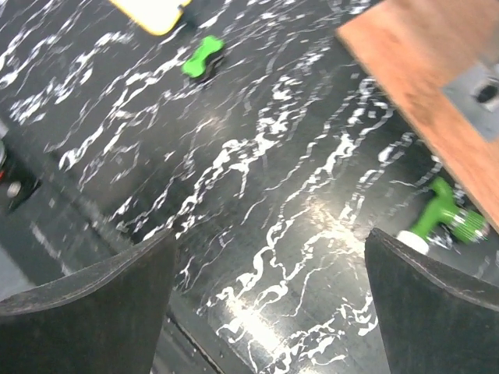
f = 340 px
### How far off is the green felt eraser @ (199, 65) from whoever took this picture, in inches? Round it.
I'd say 21 in.

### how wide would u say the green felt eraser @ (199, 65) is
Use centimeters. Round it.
roughly 4 cm

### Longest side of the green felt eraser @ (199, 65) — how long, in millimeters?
That's around 77 mm.

